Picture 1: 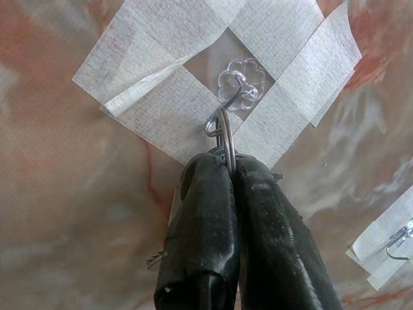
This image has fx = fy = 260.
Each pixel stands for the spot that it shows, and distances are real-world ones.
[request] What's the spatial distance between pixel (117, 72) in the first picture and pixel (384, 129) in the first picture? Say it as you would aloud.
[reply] Fifteen centimetres
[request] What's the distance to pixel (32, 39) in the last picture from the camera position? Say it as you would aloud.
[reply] Eight centimetres
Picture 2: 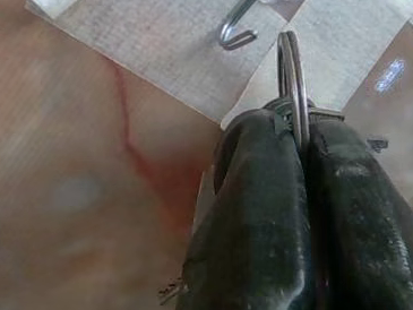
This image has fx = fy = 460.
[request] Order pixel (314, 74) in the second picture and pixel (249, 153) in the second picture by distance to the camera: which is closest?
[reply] Pixel (249, 153) in the second picture
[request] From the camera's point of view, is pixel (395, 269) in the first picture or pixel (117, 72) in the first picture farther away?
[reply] Pixel (395, 269) in the first picture
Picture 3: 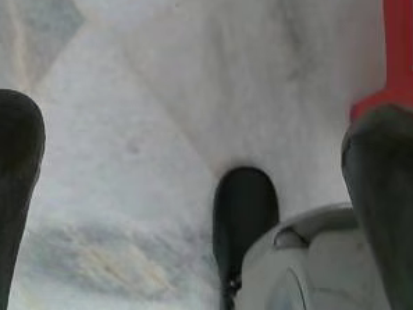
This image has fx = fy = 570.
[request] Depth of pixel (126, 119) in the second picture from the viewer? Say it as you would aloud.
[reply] Eleven centimetres
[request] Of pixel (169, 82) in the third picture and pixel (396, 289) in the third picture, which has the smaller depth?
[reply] Pixel (396, 289) in the third picture
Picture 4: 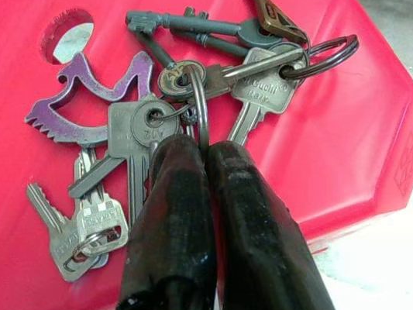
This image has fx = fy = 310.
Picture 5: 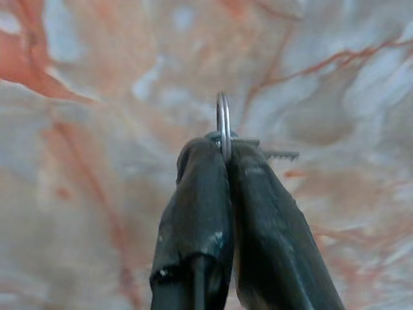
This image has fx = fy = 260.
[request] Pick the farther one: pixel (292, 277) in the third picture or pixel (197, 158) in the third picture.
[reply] Pixel (197, 158) in the third picture
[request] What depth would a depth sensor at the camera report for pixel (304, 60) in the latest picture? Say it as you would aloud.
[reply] Seventeen centimetres
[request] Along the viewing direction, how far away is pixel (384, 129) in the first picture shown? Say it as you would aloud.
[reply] Fifteen centimetres
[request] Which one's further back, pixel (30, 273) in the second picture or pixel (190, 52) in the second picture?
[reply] Pixel (30, 273) in the second picture
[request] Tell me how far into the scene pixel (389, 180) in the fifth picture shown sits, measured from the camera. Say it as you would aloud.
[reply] Twenty-seven centimetres
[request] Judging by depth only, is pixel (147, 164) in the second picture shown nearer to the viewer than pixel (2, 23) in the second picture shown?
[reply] No
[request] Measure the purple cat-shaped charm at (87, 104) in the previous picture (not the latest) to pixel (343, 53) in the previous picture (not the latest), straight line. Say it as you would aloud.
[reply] Eleven centimetres
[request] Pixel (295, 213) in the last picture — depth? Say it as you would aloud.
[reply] Six centimetres
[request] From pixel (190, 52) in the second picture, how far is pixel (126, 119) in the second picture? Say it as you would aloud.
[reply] Two centimetres
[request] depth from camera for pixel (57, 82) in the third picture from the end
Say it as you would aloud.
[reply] Sixty-three centimetres
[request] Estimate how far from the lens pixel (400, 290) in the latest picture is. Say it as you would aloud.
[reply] Forty-nine centimetres
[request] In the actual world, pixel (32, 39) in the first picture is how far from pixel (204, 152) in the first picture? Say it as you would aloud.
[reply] Seven centimetres
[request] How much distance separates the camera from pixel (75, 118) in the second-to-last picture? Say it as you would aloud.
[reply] Thirteen centimetres
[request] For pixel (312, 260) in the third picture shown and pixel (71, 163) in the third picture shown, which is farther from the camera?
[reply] Pixel (71, 163) in the third picture shown
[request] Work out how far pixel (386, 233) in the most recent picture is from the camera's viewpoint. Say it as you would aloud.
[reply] Thirty-four centimetres
